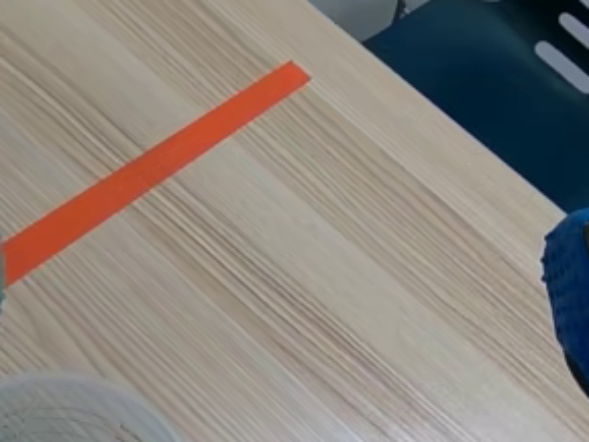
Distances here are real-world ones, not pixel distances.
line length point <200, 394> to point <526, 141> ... 862 millimeters
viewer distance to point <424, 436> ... 406 millimeters
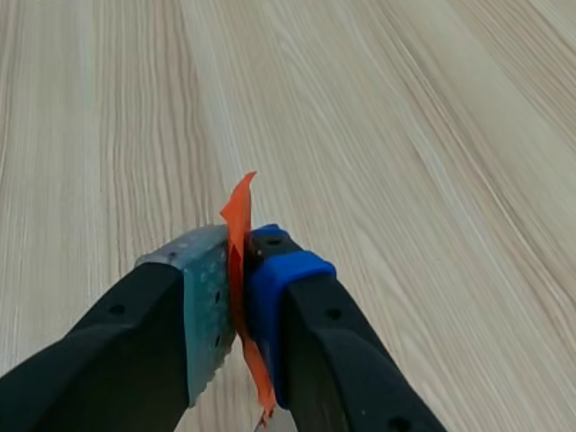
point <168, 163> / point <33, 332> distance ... 144 millimeters
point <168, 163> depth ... 392 millimeters
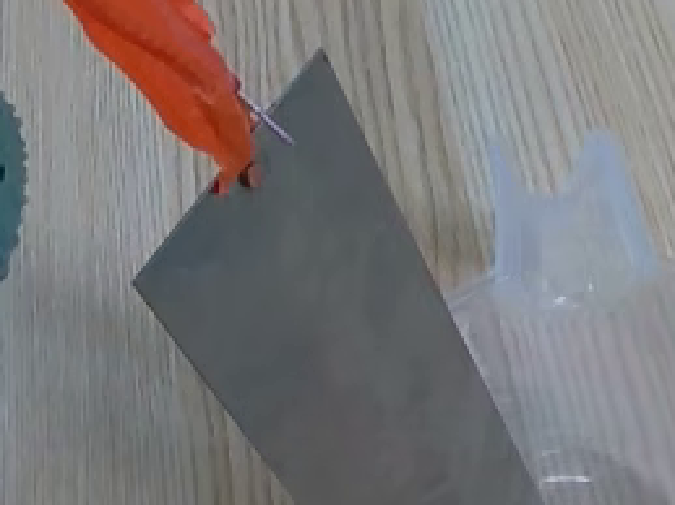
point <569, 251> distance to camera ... 271 millimeters
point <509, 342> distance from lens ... 264 millimeters
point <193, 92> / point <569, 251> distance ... 171 millimeters
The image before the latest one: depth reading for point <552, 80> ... 446 millimeters
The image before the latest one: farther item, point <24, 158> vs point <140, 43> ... Point <140, 43>
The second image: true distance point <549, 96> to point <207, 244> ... 399 millimeters
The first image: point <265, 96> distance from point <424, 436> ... 232 millimeters
